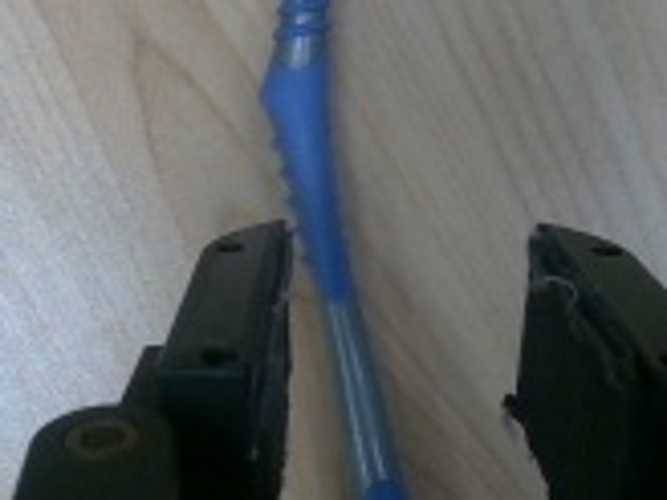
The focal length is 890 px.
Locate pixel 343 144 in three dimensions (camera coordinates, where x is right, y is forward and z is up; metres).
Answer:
(0.002, 0.149, 0.018)

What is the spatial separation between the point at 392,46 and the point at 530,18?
0.95 inches

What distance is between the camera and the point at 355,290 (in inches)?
5.70

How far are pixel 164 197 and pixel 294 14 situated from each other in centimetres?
3.6

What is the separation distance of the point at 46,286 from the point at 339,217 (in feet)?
0.16

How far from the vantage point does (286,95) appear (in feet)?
0.45

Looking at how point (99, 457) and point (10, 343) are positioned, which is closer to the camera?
point (99, 457)

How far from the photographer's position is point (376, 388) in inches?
5.79

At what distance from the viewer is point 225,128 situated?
0.15 meters

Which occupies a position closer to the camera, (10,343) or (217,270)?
(217,270)

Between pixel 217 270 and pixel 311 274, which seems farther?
pixel 311 274

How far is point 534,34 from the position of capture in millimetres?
151

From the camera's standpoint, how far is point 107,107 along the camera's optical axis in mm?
143

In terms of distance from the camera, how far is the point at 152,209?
0.478 feet

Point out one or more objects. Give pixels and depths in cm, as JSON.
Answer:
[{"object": "toothbrush", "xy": [302, 115], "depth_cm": 13.8}]

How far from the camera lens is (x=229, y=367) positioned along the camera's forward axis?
0.249 feet

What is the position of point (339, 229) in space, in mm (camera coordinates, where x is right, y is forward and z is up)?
(1, 142, 3)
